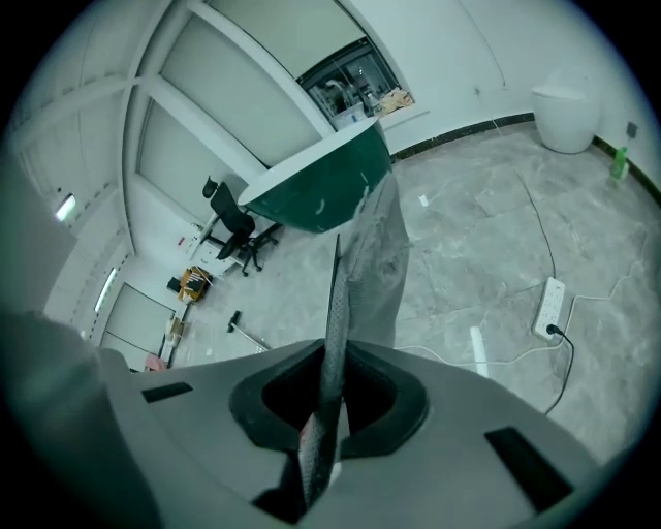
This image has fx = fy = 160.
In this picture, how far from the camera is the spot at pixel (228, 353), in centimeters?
Roughly 131.1 cm.
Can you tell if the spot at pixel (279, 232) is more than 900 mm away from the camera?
Yep
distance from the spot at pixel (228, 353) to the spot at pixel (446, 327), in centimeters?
approx 182.6 cm
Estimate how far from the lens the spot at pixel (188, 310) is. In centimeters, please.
385.4 cm.
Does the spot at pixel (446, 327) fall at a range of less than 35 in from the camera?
Yep
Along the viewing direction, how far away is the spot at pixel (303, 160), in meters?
1.282 m from the camera.
